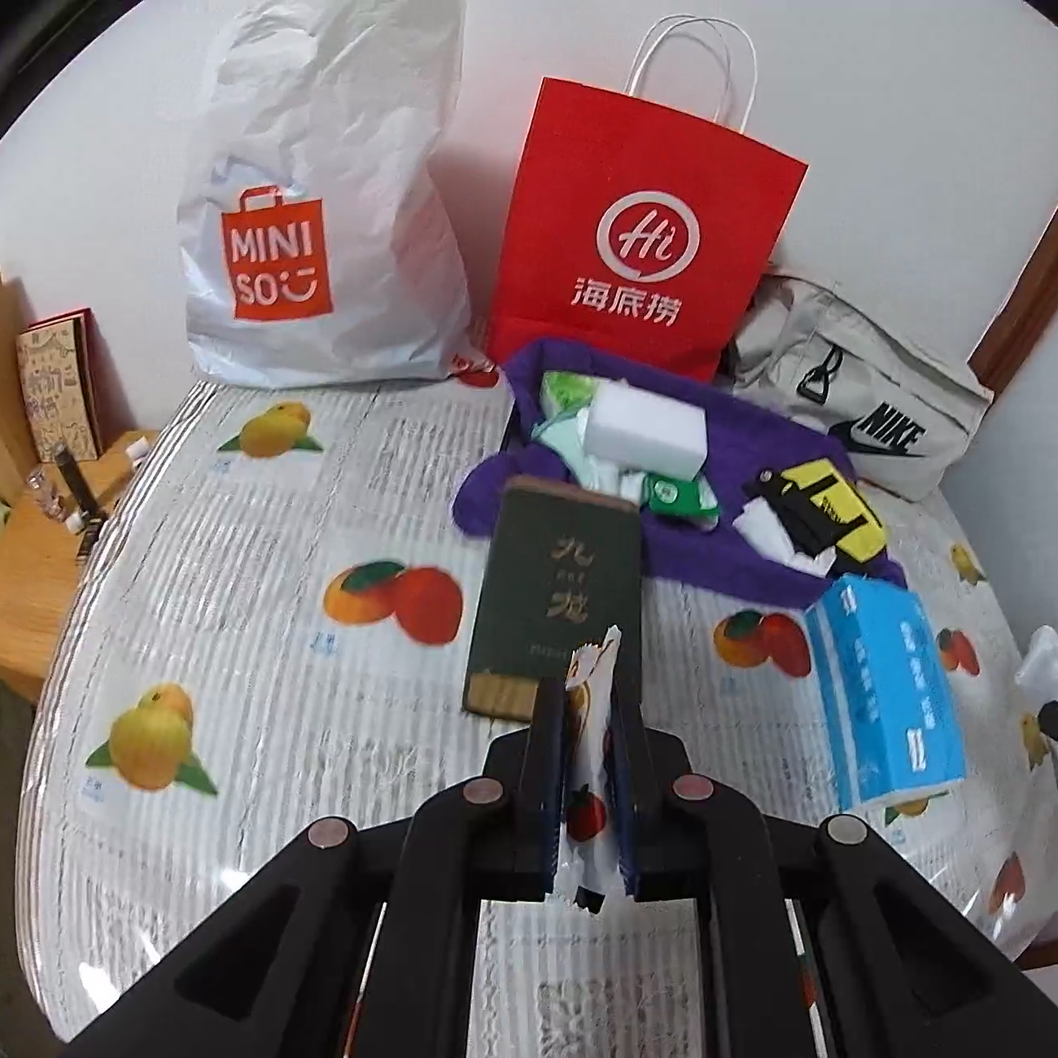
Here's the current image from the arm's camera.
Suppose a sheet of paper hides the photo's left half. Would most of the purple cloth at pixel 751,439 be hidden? No.
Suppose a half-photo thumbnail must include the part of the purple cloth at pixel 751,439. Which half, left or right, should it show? Right.
